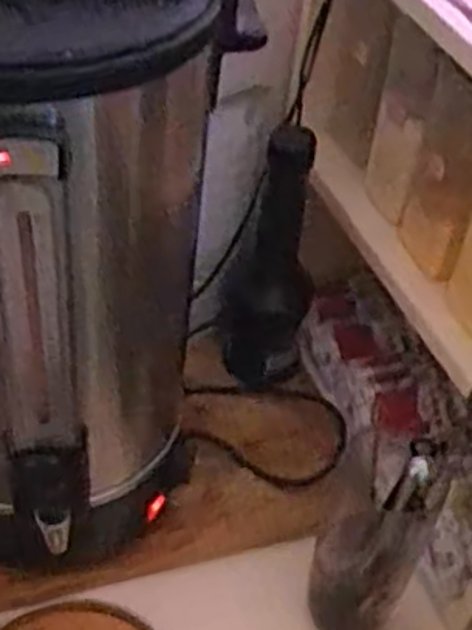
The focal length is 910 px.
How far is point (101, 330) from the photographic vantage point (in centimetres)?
62.3

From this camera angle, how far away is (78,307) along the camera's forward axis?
595 millimetres

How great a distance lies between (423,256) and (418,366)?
0.563 feet

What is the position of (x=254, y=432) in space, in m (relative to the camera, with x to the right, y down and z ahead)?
(0.020, 0.128, 0.974)

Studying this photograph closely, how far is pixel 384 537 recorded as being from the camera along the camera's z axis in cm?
74.3

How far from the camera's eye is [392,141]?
897mm

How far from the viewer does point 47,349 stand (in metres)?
0.60

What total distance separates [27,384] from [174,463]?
227 millimetres

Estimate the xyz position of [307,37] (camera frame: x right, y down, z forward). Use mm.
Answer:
(64, -250, 868)

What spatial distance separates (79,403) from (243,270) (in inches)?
13.27

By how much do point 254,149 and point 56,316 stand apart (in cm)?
41.3

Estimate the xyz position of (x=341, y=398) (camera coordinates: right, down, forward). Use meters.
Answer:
(0.113, 0.092, 0.982)

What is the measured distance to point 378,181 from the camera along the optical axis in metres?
0.96

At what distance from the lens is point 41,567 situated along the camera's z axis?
82.4 cm

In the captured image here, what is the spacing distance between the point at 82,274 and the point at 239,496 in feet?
1.32

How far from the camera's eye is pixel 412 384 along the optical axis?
3.173ft

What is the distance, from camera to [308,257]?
3.791 ft

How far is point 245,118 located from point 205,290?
177 mm
